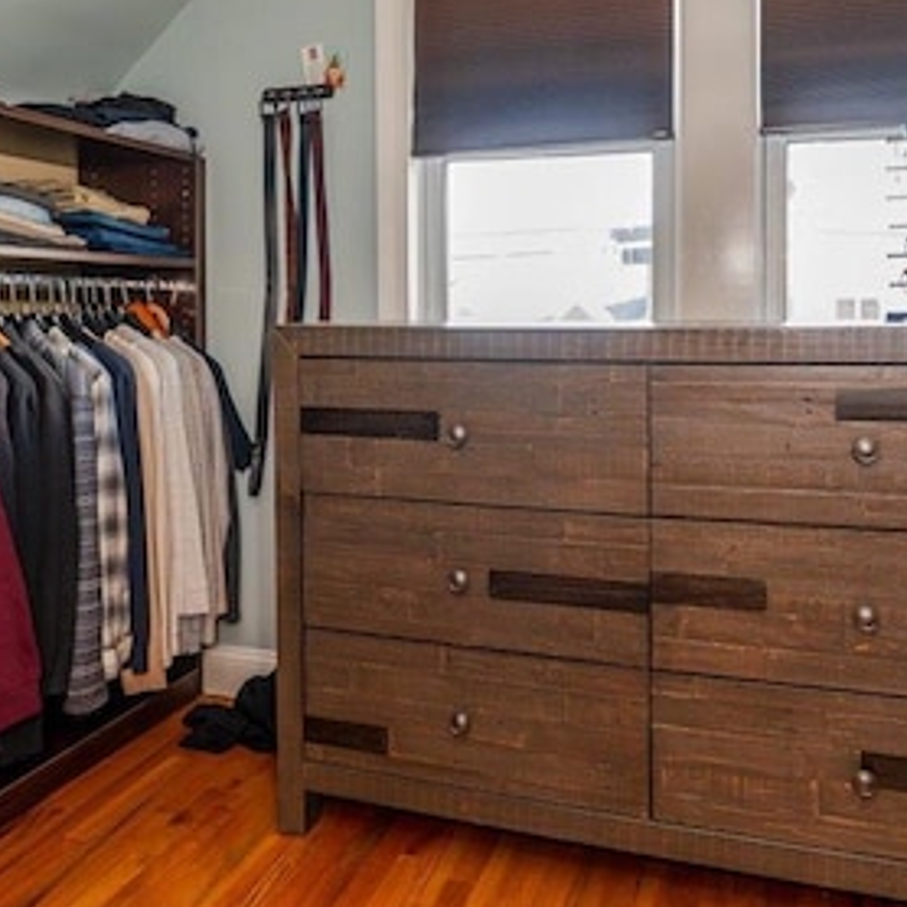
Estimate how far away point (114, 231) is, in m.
2.215
